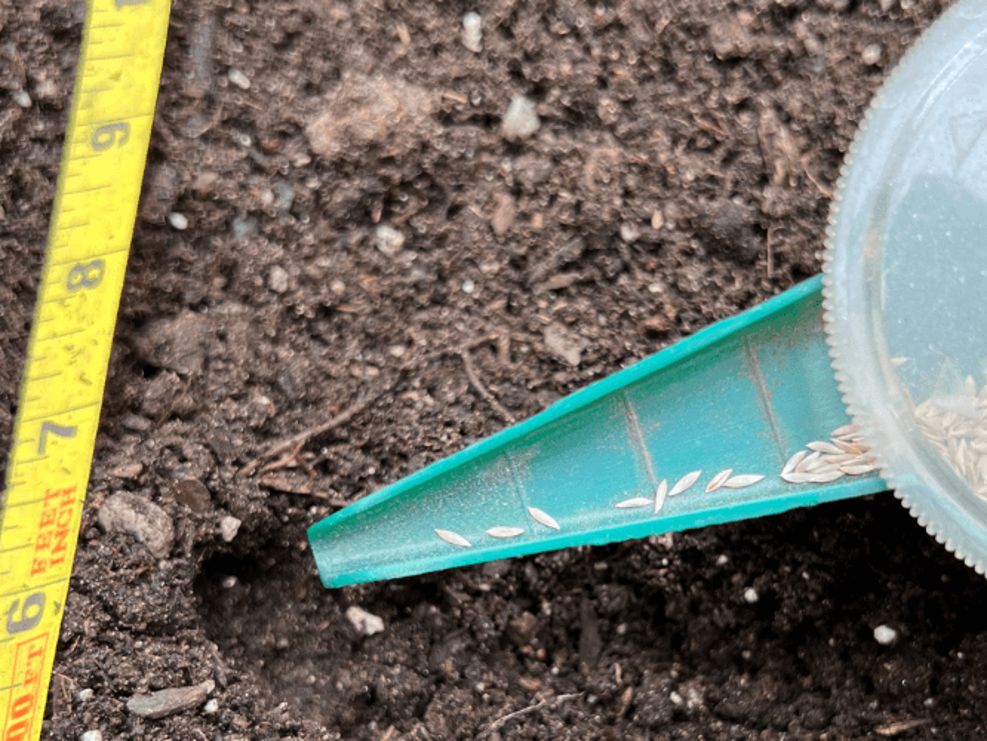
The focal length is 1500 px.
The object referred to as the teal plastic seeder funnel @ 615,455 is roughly 7.3 cm long.
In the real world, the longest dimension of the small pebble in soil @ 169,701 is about 1.2 cm.
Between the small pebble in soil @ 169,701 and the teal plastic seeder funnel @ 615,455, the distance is 6.8 cm.
